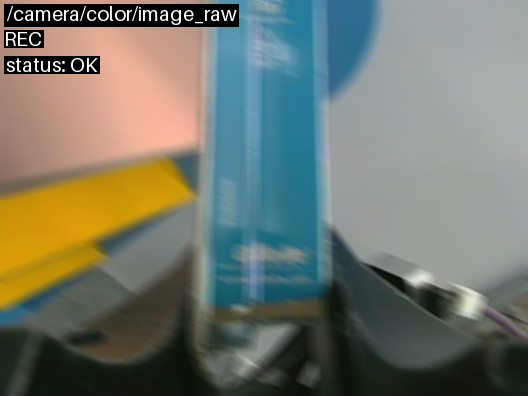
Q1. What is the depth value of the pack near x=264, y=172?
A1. 9.7 cm

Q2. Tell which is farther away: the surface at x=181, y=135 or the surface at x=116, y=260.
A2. the surface at x=116, y=260

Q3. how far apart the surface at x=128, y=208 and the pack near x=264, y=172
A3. 36.4 cm

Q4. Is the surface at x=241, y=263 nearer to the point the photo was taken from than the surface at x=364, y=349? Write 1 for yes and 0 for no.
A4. 0

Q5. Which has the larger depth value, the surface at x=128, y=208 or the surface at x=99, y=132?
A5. the surface at x=128, y=208

